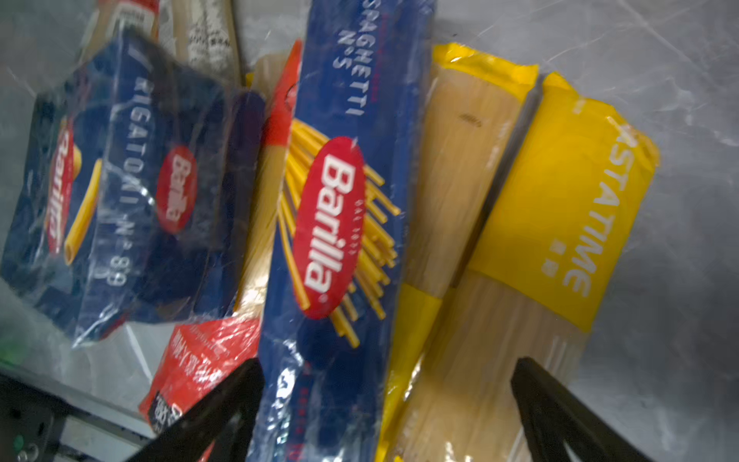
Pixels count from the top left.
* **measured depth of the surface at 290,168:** 5.3 in
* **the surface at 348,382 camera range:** 4.6 in
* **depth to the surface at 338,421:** 4.5 in
